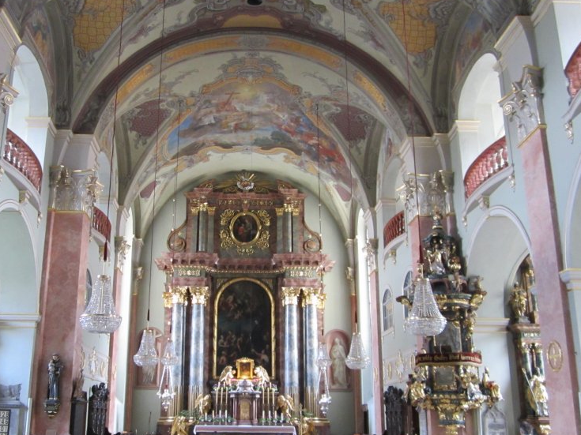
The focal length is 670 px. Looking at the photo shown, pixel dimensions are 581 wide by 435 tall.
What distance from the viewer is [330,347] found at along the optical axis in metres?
21.5

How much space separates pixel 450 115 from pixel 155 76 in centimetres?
609

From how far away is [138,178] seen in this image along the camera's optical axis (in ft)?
57.5

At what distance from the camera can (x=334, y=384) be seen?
20880 mm

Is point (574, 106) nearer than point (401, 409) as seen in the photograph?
Yes

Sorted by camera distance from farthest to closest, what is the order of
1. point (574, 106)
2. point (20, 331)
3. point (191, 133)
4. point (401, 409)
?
1. point (191, 133)
2. point (401, 409)
3. point (20, 331)
4. point (574, 106)

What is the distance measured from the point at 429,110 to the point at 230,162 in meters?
9.93

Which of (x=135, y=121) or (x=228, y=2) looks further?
(x=135, y=121)

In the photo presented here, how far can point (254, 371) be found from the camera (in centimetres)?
2039

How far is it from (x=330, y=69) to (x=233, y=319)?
396 inches

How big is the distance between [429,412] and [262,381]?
8529mm

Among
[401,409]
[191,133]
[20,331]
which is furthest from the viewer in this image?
[191,133]

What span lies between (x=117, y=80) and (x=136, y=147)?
4.18m

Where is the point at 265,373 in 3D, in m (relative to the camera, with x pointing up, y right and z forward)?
(-4.71, -0.76, 20.23)

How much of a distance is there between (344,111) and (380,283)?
14.6 feet

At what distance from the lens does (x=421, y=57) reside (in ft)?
42.9

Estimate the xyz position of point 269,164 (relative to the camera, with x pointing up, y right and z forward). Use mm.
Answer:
(1743, -684, 22267)

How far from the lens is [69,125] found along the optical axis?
42.0 ft

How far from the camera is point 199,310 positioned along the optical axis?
20867 millimetres

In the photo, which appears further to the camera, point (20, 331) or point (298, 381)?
point (298, 381)

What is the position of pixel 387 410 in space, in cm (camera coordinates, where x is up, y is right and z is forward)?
(-441, 221, 1546)

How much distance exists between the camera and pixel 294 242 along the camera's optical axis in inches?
870

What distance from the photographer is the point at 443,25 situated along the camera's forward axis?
41.5ft
